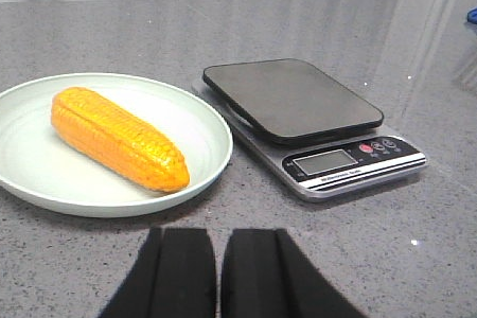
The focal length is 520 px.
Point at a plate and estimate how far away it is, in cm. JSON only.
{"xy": [17, 146], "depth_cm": 40.5}
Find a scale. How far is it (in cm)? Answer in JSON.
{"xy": [354, 154], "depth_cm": 44.2}
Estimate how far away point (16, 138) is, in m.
0.413
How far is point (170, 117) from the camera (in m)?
0.473
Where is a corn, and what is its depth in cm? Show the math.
Pixel: (90, 122)
Edge pixels: (106, 165), (135, 116)
Size in pixels = √((135 - 106)² + (165 - 116)²) = 57 px
Actual size ≈ 4.3 cm
Depth = focal length × actual size / size in pixels = 520 × 4.3 / 57 = 39.2 cm
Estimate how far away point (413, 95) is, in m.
0.625
